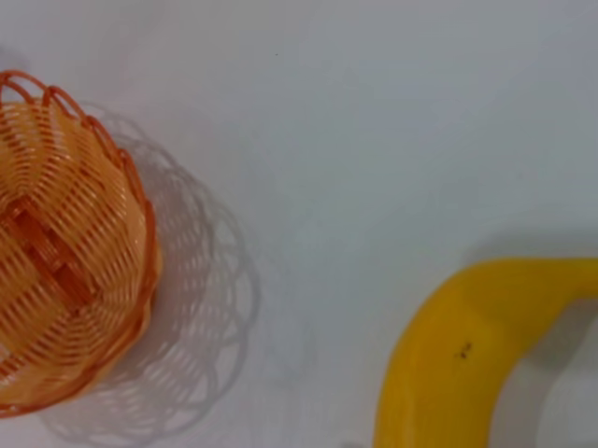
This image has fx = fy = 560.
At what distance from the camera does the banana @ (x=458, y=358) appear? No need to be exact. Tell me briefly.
183 mm from the camera.
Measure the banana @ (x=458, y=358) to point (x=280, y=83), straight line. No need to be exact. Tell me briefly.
Estimated: 166 mm.
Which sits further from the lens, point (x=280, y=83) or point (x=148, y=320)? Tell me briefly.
That's point (x=280, y=83).
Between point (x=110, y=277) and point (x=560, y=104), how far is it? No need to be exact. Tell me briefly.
That's roughly 209 mm.
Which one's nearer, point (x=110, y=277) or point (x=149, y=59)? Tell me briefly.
That would be point (x=110, y=277).
